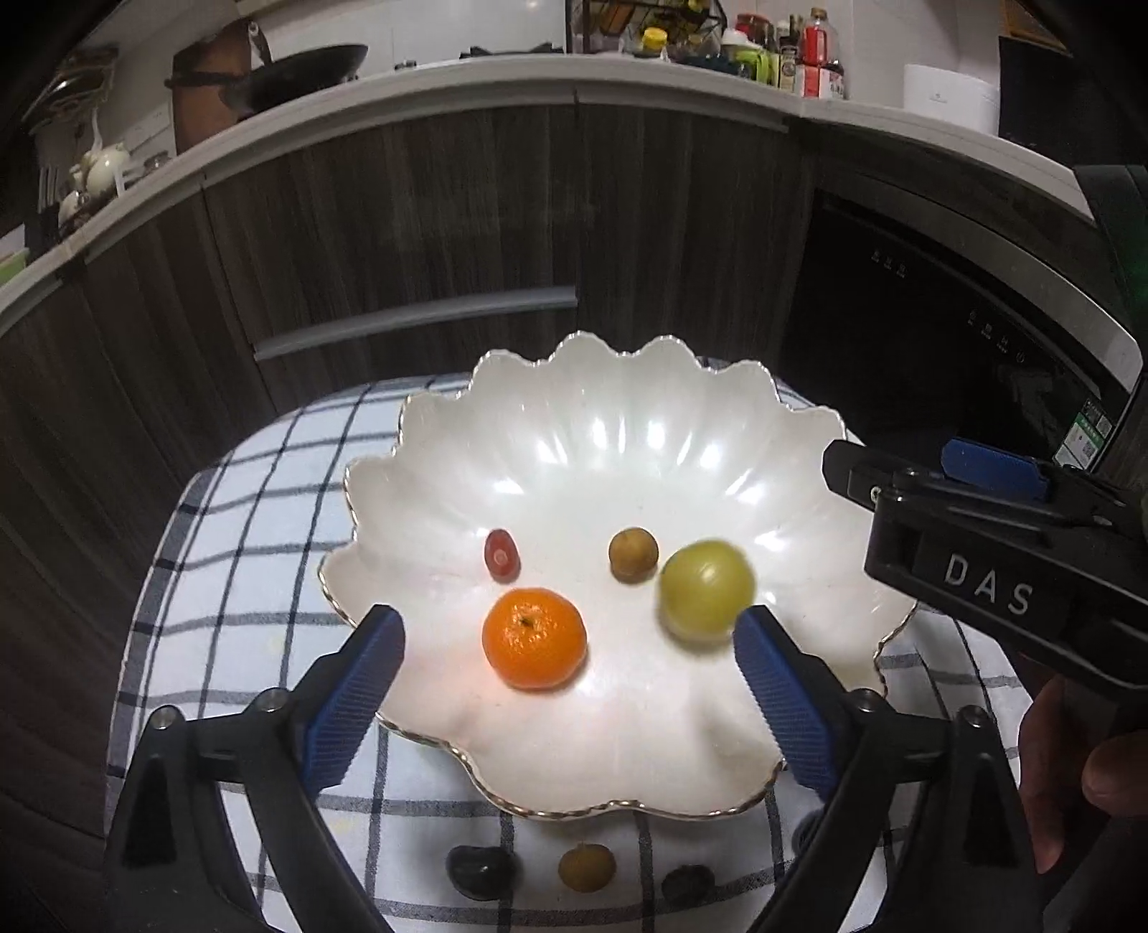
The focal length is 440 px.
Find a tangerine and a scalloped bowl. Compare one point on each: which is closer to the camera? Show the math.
Tangerine: pixel (535, 637), depth ≈ 17.6 cm
Scalloped bowl: pixel (575, 402), depth ≈ 29.6 cm
Comparison: 17.6 < 29.6
Answer: tangerine
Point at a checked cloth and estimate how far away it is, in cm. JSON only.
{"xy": [237, 503], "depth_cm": 27.7}
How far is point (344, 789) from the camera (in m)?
0.15
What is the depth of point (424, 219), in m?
0.54
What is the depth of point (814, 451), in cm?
23.6
